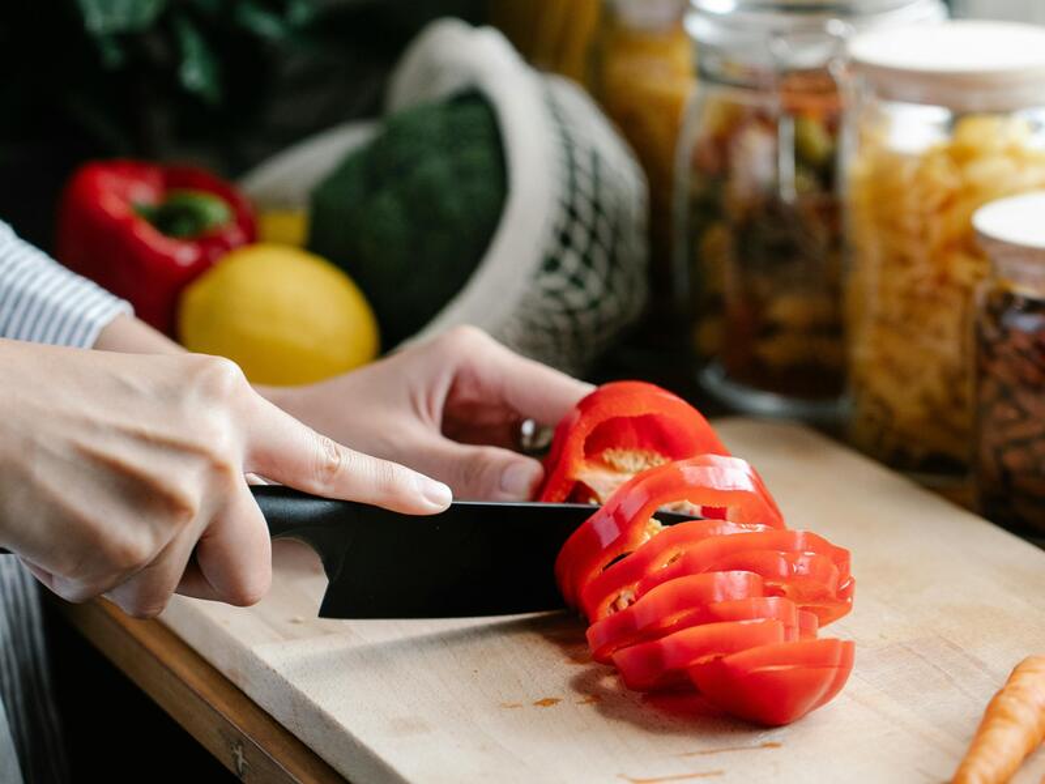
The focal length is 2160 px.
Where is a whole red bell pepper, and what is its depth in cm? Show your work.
Location: (148, 230)
Edge pixels: (59, 230), (255, 230)
Apparent size = 255 - 59 = 196 px
Actual size: about 8.9 cm
Depth = focal length * actual size / apparent size = 2160 * 8.9 / 196 = 98.1 cm
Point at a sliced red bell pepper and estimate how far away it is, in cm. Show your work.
Location: (726, 552)
Edge pixels: (588, 580), (847, 557)
Apparent size = sqrt((847 - 588)^2 + (580 - 557)^2) = 260 px
Actual size: about 7.9 cm
Depth = focal length * actual size / apparent size = 2160 * 7.9 / 260 = 65.6 cm
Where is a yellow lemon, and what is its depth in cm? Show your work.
Location: (280, 316)
Edge pixels: (183, 298), (376, 332)
Apparent size = sqrt((376 - 183)^2 + (332 - 298)^2) = 196 px
Actual size: about 8.1 cm
Depth = focal length * actual size / apparent size = 2160 * 8.1 / 196 = 89.3 cm
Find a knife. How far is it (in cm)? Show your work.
Location: (431, 552)
Edge pixels: (271, 532), (690, 516)
Apparent size = sqrt((690 - 271)^2 + (532 - 516)^2) = 419 px
Actual size: about 13.2 cm
Depth = focal length * actual size / apparent size = 2160 * 13.2 / 419 = 68.0 cm
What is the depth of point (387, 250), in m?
0.922
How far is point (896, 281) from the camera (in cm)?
80.7
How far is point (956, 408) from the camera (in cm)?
81.1
